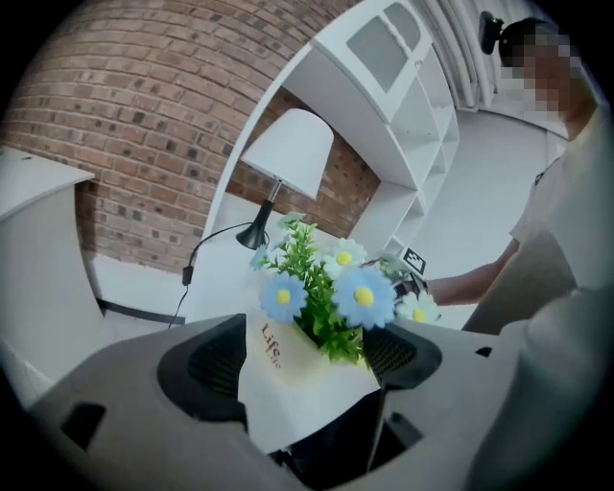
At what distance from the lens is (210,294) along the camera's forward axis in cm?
19.4

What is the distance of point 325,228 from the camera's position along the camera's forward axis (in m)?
0.85

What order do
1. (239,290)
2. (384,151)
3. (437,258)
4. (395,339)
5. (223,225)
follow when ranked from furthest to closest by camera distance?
(437,258) → (384,151) → (223,225) → (239,290) → (395,339)

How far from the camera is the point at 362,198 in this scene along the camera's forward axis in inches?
33.83

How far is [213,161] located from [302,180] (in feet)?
1.33

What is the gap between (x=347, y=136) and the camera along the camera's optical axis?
1.686 feet

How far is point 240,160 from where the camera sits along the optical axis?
48.0 cm

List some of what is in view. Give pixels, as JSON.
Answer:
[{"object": "small white flower pot", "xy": [298, 382]}]

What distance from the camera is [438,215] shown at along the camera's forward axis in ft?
2.30

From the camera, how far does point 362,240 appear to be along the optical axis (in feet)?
2.54

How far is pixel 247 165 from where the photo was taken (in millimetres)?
502

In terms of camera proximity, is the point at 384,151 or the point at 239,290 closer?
the point at 239,290

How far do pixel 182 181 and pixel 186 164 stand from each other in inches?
2.60

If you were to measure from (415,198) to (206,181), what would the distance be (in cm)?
94.6

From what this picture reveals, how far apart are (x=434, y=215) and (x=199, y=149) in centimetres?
123.3

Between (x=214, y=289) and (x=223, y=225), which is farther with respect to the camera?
(x=223, y=225)

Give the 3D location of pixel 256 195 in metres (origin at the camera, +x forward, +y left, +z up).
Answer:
(0.577, 0.215, 0.207)

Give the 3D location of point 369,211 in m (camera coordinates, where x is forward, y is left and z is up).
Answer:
(0.773, -0.356, 0.184)
